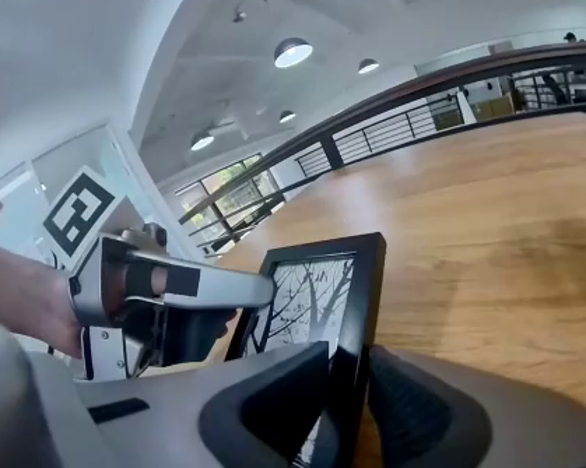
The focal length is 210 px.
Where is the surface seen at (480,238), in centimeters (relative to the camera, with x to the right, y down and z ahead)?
(16.9, 0.2, 14.4)

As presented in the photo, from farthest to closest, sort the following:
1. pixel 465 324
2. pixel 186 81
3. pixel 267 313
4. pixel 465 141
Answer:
pixel 186 81 → pixel 465 141 → pixel 267 313 → pixel 465 324

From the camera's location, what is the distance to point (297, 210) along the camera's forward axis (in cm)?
57.1

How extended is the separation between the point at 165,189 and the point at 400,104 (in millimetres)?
5231

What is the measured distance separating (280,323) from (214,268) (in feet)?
0.195

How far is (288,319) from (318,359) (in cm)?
4.7

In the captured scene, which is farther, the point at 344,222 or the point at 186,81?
the point at 186,81

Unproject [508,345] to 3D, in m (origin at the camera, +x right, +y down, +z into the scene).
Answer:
(0.115, 0.064, 0.069)

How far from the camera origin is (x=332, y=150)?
0.975 metres

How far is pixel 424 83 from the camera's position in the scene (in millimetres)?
565

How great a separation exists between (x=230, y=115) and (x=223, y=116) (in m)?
0.173

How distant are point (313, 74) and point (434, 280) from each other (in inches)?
234.74

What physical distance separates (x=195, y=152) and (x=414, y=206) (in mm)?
5477

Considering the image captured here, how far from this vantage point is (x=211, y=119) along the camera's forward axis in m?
4.545

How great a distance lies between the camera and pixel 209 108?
428.9 cm

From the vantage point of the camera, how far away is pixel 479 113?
11.144ft

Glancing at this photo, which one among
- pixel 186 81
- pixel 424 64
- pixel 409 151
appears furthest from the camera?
pixel 424 64

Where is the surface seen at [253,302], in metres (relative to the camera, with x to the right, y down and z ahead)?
(-0.030, 0.050, 0.154)

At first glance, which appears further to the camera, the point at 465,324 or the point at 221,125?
the point at 221,125

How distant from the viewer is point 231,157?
5490 mm

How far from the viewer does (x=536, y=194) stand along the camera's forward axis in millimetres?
134

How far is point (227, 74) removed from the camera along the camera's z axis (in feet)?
11.996
